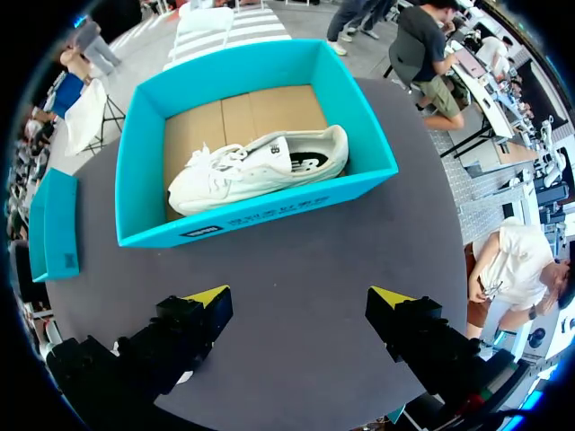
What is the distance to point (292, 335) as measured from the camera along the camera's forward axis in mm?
301

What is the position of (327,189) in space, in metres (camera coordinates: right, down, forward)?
(0.030, -0.034, 0.203)

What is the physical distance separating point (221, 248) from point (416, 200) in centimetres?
41.3

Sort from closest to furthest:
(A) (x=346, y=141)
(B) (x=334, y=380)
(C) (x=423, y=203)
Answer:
(A) (x=346, y=141) → (B) (x=334, y=380) → (C) (x=423, y=203)

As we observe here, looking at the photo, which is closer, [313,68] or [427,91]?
[313,68]

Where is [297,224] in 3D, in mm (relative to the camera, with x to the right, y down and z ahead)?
(-3, 7, 327)

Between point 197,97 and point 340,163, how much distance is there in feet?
1.092

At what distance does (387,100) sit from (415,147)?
6.17 inches

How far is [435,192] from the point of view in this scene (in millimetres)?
379

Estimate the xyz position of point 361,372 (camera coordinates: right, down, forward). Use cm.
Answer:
(13.7, 33.6, 30.3)

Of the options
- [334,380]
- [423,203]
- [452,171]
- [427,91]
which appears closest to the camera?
[334,380]

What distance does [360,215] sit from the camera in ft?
1.129

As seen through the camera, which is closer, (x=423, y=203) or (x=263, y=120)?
(x=263, y=120)

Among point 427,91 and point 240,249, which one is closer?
point 240,249

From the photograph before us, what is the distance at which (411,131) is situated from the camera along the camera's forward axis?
0.396 metres

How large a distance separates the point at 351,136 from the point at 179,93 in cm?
35.1

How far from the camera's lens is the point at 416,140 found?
15.50 inches

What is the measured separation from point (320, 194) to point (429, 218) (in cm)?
31.7

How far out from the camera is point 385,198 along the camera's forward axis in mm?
356

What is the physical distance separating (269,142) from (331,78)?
18.7 cm

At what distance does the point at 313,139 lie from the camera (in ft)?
0.871

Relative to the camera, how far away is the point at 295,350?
297mm

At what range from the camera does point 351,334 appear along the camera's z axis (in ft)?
1.028
